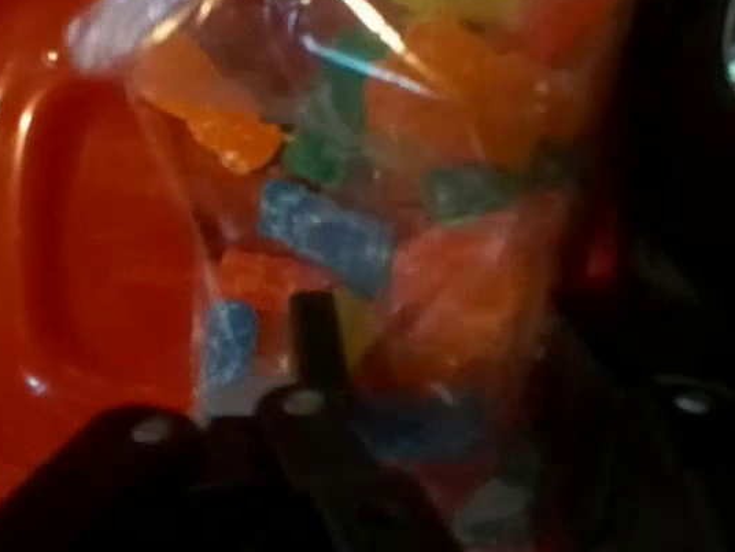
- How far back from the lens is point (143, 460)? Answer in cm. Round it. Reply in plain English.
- It's 11 cm away.
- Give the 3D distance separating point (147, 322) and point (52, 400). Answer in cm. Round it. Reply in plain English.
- That's roughly 2 cm.
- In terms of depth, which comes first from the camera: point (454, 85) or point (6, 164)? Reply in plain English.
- Closer: point (454, 85)
